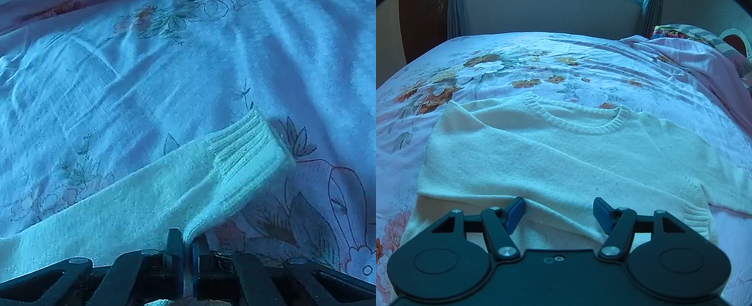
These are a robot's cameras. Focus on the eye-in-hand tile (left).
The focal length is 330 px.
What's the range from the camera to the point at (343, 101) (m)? 0.185 meters
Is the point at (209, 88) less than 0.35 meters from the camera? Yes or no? yes
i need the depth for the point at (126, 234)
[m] 0.176 meters
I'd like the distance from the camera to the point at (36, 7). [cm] 45.4 centimeters
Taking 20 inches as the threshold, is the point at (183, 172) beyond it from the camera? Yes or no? no
